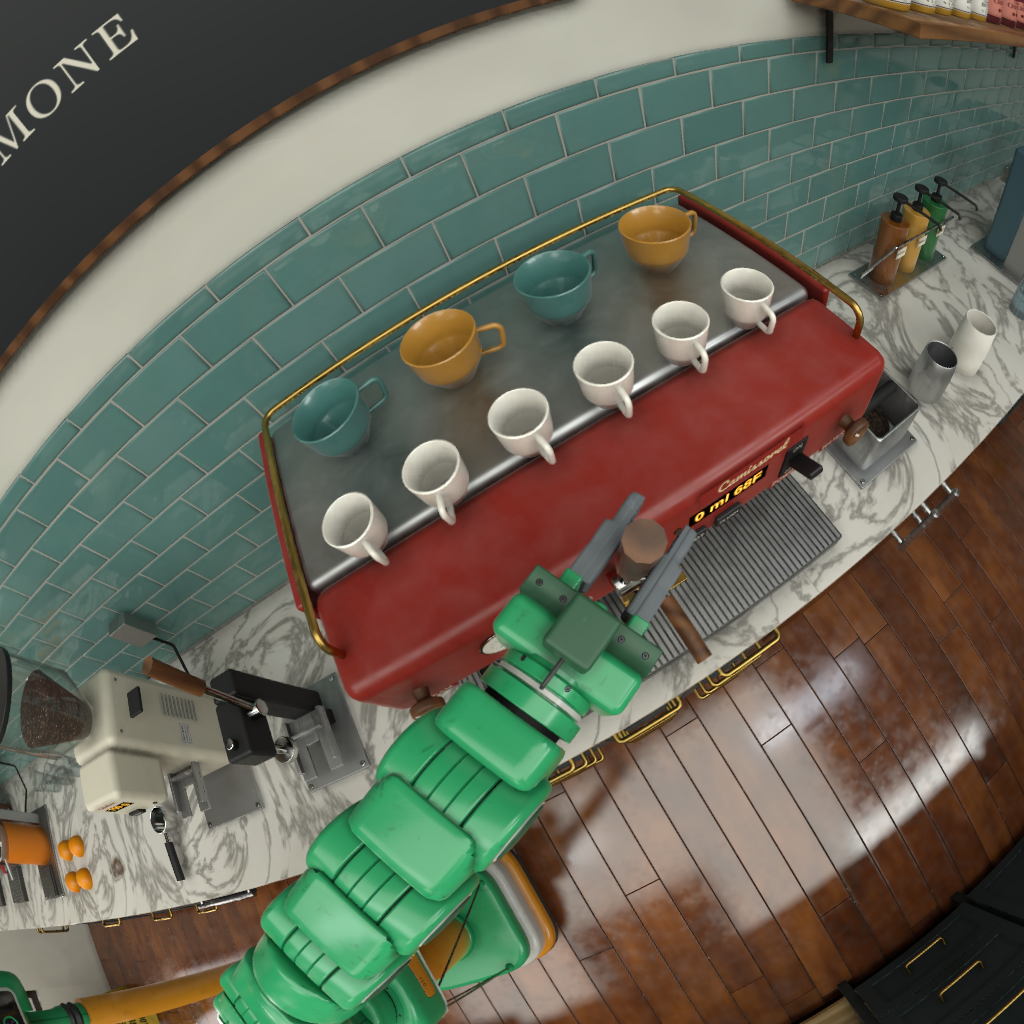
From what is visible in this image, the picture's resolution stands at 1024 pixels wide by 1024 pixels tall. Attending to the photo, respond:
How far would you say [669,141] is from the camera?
2.147 ft

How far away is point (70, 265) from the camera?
392 mm

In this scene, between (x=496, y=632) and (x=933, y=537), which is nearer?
(x=496, y=632)

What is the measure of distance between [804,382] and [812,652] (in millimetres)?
1394

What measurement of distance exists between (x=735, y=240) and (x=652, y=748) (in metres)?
1.500

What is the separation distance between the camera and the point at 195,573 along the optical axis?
92.5 cm

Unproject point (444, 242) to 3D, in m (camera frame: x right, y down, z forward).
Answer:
(-0.098, -0.392, 0.662)

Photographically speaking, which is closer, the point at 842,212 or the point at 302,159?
the point at 302,159

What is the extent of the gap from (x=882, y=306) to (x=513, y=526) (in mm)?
1185

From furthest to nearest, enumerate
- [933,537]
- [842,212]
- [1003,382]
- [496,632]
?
[933,537], [842,212], [1003,382], [496,632]

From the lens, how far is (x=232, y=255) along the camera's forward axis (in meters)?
0.530

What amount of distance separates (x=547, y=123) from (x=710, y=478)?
1.780 ft

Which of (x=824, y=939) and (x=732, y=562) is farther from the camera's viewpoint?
(x=824, y=939)

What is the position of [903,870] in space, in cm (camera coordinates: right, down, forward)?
(132.6, 121.4, 104.0)

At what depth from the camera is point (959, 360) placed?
81.7 cm

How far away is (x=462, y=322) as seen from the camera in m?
0.576

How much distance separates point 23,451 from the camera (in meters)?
0.526

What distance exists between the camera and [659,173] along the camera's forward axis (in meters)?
0.702

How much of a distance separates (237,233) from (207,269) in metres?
0.063

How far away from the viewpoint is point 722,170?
2.417ft

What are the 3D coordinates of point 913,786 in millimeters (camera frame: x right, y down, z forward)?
(1375, 940, 1170)

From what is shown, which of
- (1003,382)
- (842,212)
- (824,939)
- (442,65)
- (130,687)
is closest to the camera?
(442,65)

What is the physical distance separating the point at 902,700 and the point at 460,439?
5.766 feet
